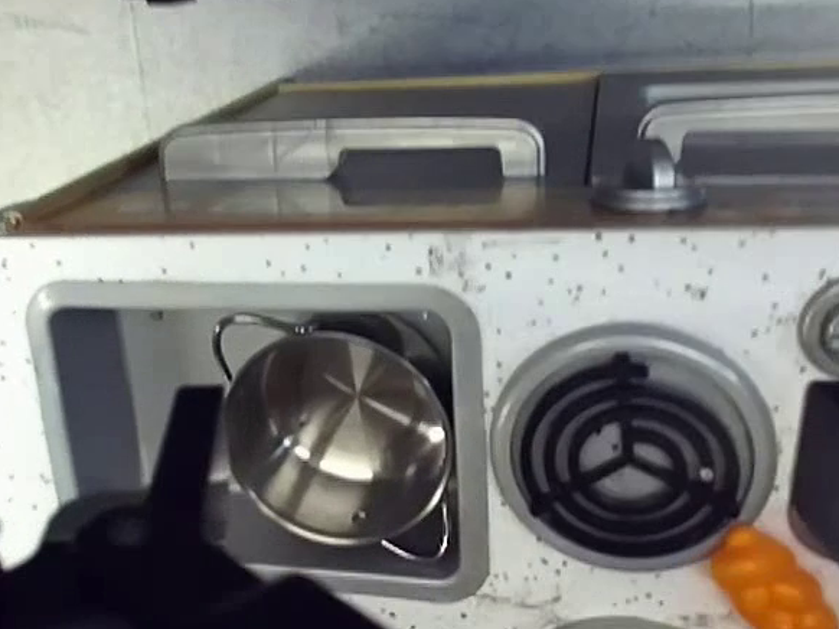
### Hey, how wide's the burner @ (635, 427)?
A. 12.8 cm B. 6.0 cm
A. 12.8 cm

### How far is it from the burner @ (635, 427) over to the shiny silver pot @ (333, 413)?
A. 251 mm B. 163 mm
B. 163 mm

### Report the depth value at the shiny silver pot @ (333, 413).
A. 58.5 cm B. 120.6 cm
A. 58.5 cm

